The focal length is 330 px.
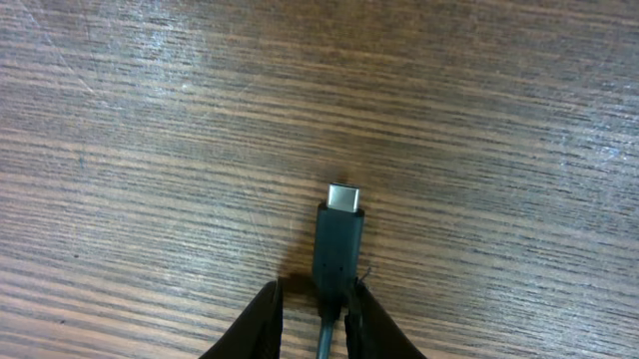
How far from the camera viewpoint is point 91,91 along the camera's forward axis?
8.8 cm

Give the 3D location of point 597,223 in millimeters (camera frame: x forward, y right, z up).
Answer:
(82, 72, -12)

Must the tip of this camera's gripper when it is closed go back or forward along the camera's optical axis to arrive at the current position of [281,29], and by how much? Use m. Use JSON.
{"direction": "back", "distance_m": 0.017}

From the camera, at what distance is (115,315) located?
0.359 ft

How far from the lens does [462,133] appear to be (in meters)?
0.08

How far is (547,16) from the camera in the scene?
0.232 feet

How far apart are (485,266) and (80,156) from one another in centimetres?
12.0

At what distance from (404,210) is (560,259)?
44 millimetres

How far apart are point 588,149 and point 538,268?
0.111 ft

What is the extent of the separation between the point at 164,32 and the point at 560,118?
9.9 centimetres

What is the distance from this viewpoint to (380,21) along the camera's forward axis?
7.5 centimetres

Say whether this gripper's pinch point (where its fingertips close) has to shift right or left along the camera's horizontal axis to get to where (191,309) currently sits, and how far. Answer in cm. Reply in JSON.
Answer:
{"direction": "left", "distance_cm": 4.1}

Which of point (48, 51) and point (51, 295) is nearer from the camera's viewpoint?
point (48, 51)

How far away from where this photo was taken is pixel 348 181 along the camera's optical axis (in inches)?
3.41

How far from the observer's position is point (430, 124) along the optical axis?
0.08 metres

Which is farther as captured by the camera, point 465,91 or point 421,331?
point 421,331

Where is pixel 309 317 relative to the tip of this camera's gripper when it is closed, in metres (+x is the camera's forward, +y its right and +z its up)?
(0.006, -0.002, -0.009)

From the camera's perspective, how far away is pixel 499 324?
9.4cm

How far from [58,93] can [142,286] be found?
6.3 cm

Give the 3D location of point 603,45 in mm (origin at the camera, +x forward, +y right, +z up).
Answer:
(71, 64, 30)

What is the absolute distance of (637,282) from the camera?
8.6 cm

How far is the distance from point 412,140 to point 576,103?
0.125ft

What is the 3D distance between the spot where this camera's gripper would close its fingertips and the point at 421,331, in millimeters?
34

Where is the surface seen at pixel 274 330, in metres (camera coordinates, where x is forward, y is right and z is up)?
(0.081, -0.011, -0.038)
